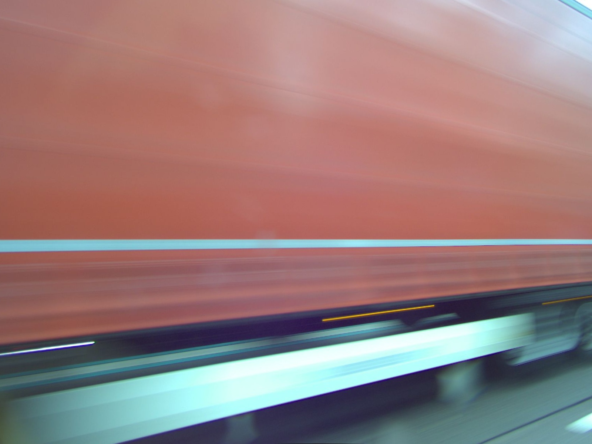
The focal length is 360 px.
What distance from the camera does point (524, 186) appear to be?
3.42 m

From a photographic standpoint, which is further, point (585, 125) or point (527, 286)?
point (585, 125)

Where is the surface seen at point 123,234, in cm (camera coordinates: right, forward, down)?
(-86, 188, 6)

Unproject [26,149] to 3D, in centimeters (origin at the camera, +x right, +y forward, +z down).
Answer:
(-124, 177, -32)

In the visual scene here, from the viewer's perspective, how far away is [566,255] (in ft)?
12.2

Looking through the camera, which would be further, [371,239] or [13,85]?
[371,239]

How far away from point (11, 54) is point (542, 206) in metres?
4.23

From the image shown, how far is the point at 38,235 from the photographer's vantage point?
1669 millimetres

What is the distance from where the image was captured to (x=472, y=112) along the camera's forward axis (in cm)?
312

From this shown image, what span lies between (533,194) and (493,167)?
2.05 ft

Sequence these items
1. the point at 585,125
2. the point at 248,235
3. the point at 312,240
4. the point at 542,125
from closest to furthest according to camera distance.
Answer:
the point at 248,235, the point at 312,240, the point at 542,125, the point at 585,125

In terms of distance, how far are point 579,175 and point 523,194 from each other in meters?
1.08

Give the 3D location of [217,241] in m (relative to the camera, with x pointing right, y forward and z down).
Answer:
(-0.43, 2.04, 0.10)

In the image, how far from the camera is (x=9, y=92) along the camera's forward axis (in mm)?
1735

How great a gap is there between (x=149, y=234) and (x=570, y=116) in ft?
14.4

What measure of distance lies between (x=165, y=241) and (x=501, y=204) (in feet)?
9.45

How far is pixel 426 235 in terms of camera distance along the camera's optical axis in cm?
277

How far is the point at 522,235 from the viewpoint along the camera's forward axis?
3.34m

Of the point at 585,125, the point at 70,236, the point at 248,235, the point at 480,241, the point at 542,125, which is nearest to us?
the point at 70,236

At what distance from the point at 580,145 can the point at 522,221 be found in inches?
55.9

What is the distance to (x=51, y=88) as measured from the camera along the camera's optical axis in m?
1.80

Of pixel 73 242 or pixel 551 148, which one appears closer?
pixel 73 242

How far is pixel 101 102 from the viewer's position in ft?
6.21
